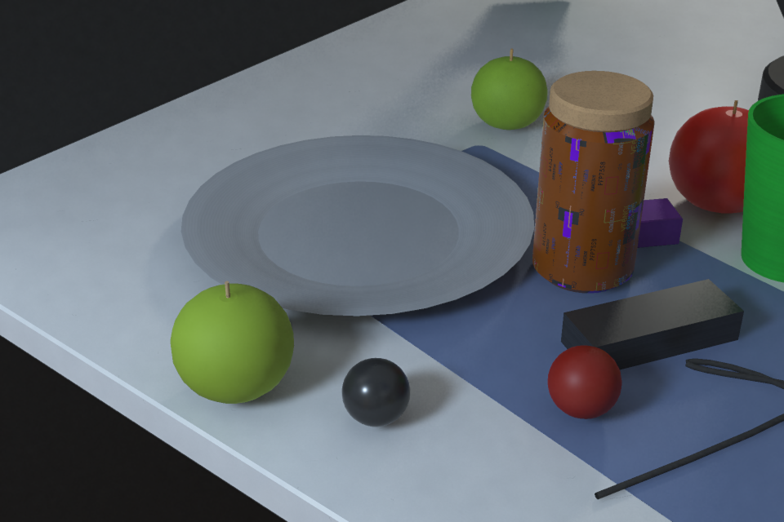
greater camera distance (the plate seen at (358, 224), the jar seen at (592, 180)) ... The plate.
the ball seen at (376, 392) grasp width ... 3.9 centimeters.
the block seen at (656, 324)–the jar seen at (592, 180) distance ... 9.9 centimeters.
width of the jar seen at (592, 180) in scene ... 6.9 centimeters.
the jar seen at (592, 180) long side ... 14.9 centimeters.
the block seen at (656, 324) real-world length ... 11.4 centimeters.
